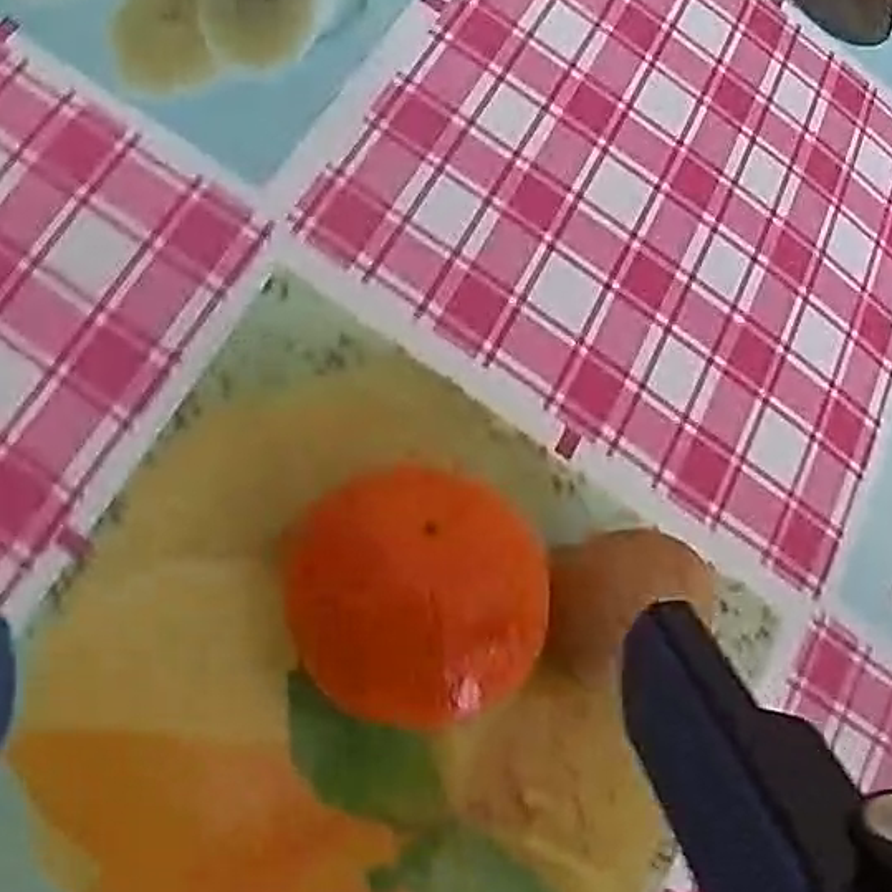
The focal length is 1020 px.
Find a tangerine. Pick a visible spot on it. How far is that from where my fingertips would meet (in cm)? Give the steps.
Where the fingertips would meet: pixel (308, 616), depth ≈ 13.1 cm
Tangerine: pixel (419, 591), depth ≈ 12.9 cm
Ahead = object depth − fingertip depth = 12.9 − 13.1 = -0.2 cm
Right of the fingertips ≈ 1.4 cm
Down from the fingertips ≈ -0.4 cm
Total distance = √(ahead² + right² + down²) = √((-0.2)² + 1.4² + (-0.4)²) = 1.5 cm
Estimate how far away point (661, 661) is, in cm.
9.6
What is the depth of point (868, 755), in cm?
16.7
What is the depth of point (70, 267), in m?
0.162
